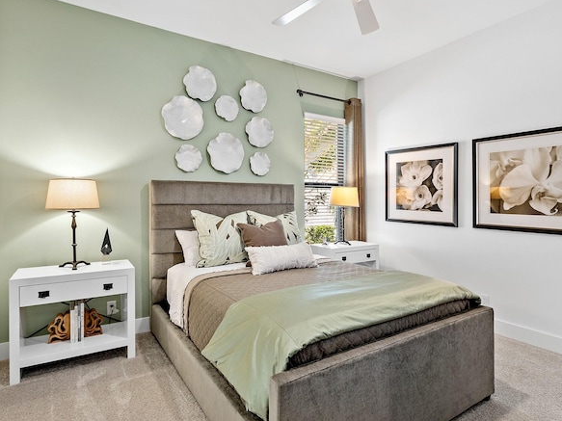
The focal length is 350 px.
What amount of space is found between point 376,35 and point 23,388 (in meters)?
3.99

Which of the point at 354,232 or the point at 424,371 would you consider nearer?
the point at 424,371

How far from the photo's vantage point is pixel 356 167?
447 cm

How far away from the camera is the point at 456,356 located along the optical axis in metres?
1.87

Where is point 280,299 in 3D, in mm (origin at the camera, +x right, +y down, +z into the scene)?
(-5, 463, 1794)

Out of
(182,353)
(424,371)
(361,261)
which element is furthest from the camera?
(361,261)

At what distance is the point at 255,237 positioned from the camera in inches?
114

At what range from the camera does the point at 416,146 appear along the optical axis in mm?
3888

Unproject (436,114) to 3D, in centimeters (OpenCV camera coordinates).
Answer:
(165, -102, 370)

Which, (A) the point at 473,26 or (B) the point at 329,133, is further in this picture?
(B) the point at 329,133

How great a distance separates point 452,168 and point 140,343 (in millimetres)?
3372

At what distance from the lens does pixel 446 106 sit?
11.8 ft

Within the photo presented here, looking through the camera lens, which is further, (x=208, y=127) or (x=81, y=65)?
(x=208, y=127)

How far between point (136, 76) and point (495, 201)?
11.3ft

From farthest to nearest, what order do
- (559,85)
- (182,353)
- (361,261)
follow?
(361,261)
(559,85)
(182,353)

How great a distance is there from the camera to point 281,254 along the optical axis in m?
2.71

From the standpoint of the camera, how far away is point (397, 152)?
4091 millimetres

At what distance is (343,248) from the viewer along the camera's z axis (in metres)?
3.92

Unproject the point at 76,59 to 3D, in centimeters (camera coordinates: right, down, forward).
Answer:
(-170, -126, 286)

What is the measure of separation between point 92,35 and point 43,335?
2501mm

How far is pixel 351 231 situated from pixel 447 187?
1.30 m

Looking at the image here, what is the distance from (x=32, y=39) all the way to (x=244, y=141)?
1959 millimetres

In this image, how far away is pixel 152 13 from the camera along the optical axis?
2.93 metres
